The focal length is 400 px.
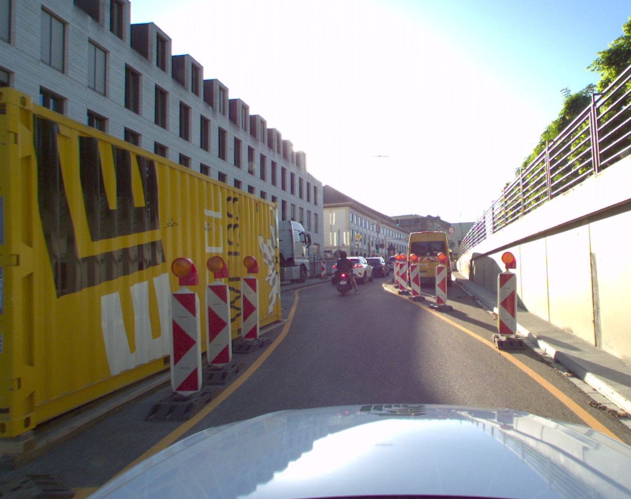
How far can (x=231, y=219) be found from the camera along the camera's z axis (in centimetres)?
714

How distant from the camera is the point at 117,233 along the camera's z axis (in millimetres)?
4603

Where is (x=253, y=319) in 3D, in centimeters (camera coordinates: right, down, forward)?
(-96, 117, 703)

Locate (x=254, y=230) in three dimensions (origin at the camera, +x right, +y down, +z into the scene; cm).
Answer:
(-108, -35, 807)

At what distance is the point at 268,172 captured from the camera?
1666 inches

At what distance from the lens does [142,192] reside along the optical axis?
4.91 metres

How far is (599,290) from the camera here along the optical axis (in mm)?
4900

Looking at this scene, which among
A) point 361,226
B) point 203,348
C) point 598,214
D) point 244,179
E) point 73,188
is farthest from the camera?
point 361,226

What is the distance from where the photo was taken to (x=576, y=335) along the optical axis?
5.75 meters

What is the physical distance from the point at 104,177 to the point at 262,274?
420cm

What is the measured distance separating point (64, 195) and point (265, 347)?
3855mm

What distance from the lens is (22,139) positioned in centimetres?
361

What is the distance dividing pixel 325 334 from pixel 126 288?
391 centimetres

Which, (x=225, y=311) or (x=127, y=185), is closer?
(x=127, y=185)

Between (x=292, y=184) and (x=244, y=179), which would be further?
(x=292, y=184)

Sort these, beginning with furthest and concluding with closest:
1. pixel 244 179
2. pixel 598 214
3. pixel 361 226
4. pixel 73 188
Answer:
1. pixel 361 226
2. pixel 244 179
3. pixel 598 214
4. pixel 73 188

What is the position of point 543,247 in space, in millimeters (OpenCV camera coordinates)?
(4564, -37, 7275)

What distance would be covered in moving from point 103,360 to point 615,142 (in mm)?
6278

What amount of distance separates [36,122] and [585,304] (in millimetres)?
6748

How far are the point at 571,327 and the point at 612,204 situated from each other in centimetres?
249

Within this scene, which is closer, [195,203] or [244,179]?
[195,203]

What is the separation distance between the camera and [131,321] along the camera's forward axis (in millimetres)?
4690

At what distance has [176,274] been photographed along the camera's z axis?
17.9ft
